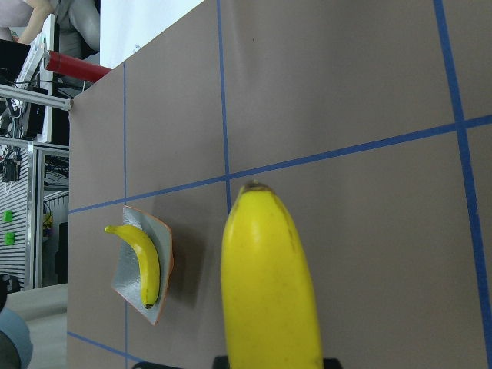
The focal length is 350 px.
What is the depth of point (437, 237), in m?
0.43
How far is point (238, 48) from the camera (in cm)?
69.3
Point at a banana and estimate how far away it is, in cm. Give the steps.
Pixel: (270, 315)
Edges: (221, 281), (309, 273)
Apparent size = sqrt((309 - 221)^2 + (281 - 273)^2) = 88 px
True size: about 3.5 cm
Depth = focal length * true size / apparent size = 350 * 3.5 / 88 = 13.9 cm
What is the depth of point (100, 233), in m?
1.06
